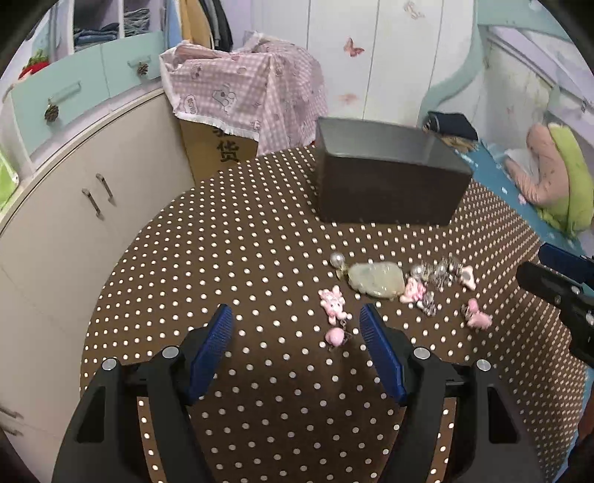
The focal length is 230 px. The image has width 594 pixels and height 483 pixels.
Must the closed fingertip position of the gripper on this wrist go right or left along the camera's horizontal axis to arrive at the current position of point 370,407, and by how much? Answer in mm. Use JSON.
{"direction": "right", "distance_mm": 43}

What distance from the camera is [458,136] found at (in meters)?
1.002

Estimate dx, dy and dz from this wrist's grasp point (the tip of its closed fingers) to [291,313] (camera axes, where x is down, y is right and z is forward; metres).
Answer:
(0.008, -0.004, 0.020)

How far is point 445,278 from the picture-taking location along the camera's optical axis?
0.165 metres

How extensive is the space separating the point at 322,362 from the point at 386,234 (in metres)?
0.126

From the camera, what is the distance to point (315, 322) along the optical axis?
0.147 m

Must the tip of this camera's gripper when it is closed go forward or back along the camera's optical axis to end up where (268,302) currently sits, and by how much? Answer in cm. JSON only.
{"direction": "forward", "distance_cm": 2.6}

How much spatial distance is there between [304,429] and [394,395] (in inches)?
2.82

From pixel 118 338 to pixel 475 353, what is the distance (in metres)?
0.273

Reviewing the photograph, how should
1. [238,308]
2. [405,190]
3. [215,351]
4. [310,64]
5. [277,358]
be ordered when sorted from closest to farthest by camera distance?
[215,351] → [277,358] → [238,308] → [405,190] → [310,64]

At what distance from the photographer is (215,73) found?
1.955ft

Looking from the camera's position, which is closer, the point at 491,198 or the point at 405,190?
the point at 405,190

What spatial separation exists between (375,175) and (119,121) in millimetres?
800

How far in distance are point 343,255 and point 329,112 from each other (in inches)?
58.23

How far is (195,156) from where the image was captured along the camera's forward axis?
0.915 meters

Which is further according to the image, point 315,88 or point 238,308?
point 315,88

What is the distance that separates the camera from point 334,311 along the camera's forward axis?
0.148 meters

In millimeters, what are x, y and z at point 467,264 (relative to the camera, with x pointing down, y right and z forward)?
(14, 161, 176)

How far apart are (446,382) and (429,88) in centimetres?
166.4

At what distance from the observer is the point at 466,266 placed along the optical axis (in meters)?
0.174

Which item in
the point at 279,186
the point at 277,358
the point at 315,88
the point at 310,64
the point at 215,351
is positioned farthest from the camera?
the point at 315,88

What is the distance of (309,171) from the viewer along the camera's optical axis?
26.5cm

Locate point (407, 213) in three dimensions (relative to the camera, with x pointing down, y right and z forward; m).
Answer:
(-0.034, 0.102, 0.196)

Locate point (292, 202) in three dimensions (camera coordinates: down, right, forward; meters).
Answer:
(-0.046, -0.006, 0.226)

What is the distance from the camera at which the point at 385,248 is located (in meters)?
0.188

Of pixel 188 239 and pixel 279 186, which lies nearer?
pixel 188 239

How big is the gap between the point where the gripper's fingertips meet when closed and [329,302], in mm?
31
